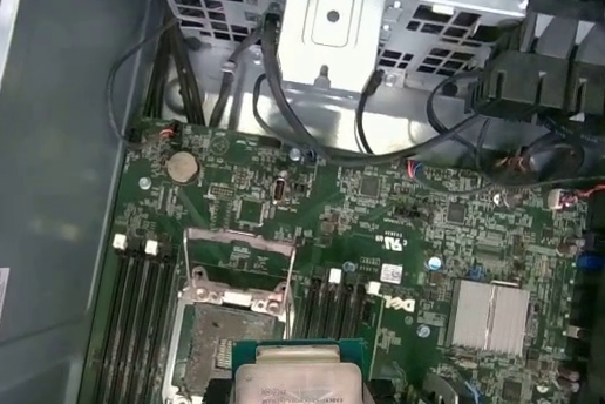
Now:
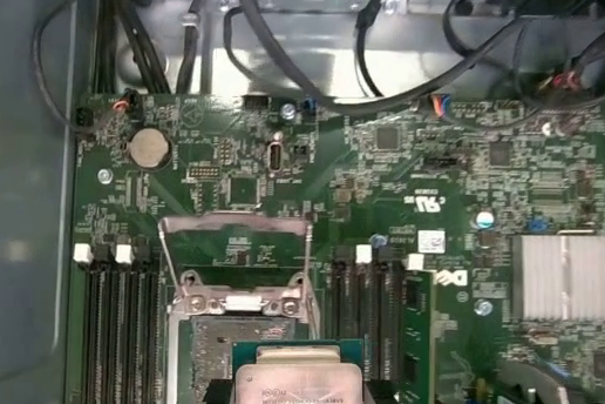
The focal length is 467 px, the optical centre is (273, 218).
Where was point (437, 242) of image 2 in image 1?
[396, 275]
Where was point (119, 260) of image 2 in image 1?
[147, 251]
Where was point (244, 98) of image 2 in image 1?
[262, 138]
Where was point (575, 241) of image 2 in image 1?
[502, 290]
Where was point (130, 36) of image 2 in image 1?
[180, 74]
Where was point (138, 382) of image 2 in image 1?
[147, 347]
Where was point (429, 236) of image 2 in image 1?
[390, 269]
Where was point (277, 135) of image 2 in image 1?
[283, 173]
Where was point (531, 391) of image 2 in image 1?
[440, 397]
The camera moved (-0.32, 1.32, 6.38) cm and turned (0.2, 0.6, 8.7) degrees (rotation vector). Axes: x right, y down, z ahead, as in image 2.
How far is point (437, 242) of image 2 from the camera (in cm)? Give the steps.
Match in image 1: (396, 275)
Lens distortion: small
With the camera's turn undone = (396, 275) rotated by (-0.2, -0.6, -8.7) degrees = (398, 258)
Shift in x = 398 - 437 = -39 px
Pixels from centre = 398 - 273 = 125 px
Depth = (focal length · move right - pixels from centre · move ahead) / shift = (467 · (-0.32) - 125 · 6.38) / (-39) = (-149.44 - 797.5) / (-39) = -946.94 / (-39) = 24.3 cm
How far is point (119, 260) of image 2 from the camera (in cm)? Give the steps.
Match in image 1: (147, 251)
Lens distortion: small
With the camera's turn undone = (147, 251) rotated by (-0.2, -0.6, -8.7) degrees = (148, 272)
Shift in x = 148 - 119 = 29 px
Pixels from centre = 148 - 273 = -125 px
Depth = (focal length · move right - pixels from centre · move ahead) / shift = (467 · (-0.32) - (-125) · 6.38) / 29 = (-149.44 - (-797.5)) / 29 = 648.06 / 29 = 22.3 cm
